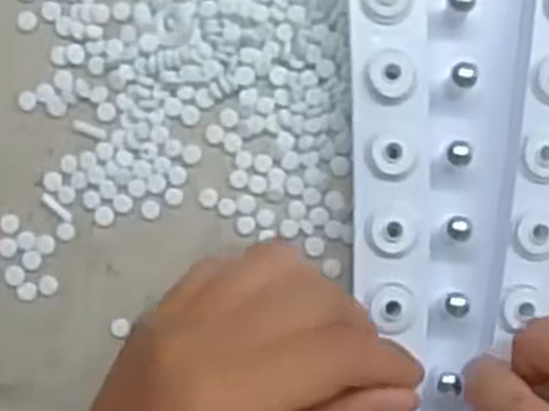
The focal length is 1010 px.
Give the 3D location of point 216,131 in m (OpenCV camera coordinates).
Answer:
(-0.022, -0.028, 0.390)

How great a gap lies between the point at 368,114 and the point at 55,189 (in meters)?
0.126

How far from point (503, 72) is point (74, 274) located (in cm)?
18.0

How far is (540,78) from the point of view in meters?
0.351

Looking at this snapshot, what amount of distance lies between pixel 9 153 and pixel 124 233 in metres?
0.054

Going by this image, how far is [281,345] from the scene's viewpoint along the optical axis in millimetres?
308

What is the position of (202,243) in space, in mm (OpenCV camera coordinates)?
(-27, 15, 390)

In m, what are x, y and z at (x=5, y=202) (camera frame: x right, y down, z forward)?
(-0.103, -0.001, 0.397)

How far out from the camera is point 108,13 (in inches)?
15.51

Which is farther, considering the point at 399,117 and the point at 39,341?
the point at 39,341

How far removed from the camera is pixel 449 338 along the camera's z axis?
36.8cm

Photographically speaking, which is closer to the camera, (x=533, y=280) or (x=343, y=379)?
(x=343, y=379)

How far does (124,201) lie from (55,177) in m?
0.029

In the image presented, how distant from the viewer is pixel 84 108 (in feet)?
1.294

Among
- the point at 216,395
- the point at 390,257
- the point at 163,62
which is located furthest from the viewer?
the point at 163,62

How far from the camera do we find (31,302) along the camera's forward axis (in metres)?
0.394

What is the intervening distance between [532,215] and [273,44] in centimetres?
11.7

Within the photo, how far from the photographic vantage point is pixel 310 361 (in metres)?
0.310

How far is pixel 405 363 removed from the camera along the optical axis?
33.3 cm

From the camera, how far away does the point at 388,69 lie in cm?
35.2

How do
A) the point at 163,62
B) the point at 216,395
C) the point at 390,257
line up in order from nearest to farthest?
the point at 216,395 < the point at 390,257 < the point at 163,62

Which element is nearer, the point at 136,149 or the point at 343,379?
the point at 343,379

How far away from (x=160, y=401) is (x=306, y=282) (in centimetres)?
6.0
